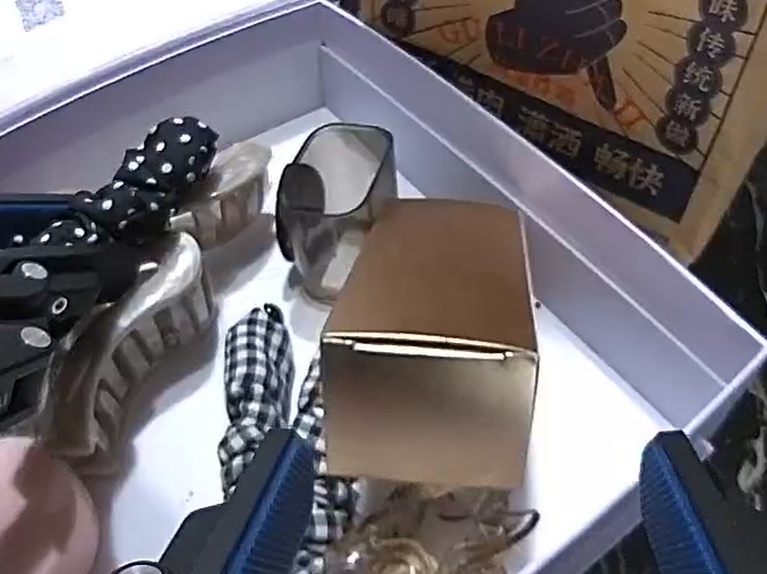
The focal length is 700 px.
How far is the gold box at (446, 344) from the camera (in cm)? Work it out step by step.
True span ~ 4.3 cm
Edge pixels: (322, 344), (536, 344)
Span in pixels = 536 - 322 = 214 px
Depth = focal length * true span / span in pixels = 700 * 4.3 / 214 = 14.1 cm
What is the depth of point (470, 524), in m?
0.164
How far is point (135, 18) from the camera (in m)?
0.235
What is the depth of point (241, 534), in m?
0.085
